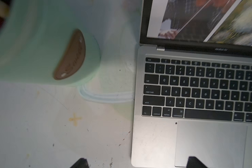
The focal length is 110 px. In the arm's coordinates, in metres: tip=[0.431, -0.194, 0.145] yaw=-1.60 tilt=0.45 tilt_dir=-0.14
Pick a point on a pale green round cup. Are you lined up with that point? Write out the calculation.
Pale green round cup: pixel (38, 45)
Spot straight below the gripper: (134, 120)
Gap right in the image ≈ -0.072 m
Gap up in the image ≈ 0.084 m
Image right, in the arm's axes = (cos(yaw), sin(yaw)) = (cos(-1.60), sin(-1.60)) = (-0.029, -1.000)
Image up, in the arm's axes = (-sin(yaw), cos(yaw)) = (1.000, -0.029)
Move = gap right * image right + gap up * image up = -0.072 * (-0.029, -1.000) + 0.084 * (1.000, -0.029) = (0.086, 0.070) m
Target = tip + move = (0.431, -0.194) + (0.086, 0.070) = (0.517, -0.124) m
Distance to move = sqrt(0.086^2 + 0.070^2) = 0.111 m
Lined up (within 0.02 m)? 0.111 >= 0.02, so no
